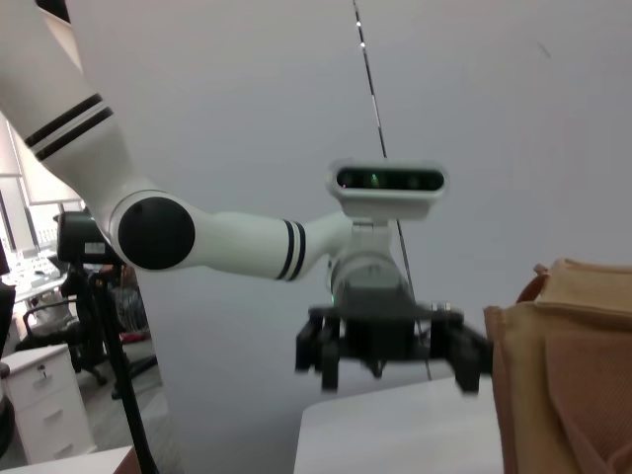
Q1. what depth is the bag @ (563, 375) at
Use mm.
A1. 336 millimeters

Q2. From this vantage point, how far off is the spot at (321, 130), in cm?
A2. 85.7 centimeters

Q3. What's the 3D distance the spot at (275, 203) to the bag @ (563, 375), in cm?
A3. 59.3 centimeters

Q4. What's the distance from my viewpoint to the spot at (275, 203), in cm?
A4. 87.8 centimeters

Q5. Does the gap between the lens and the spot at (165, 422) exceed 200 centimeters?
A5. yes

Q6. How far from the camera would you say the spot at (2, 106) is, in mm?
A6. 442 millimeters

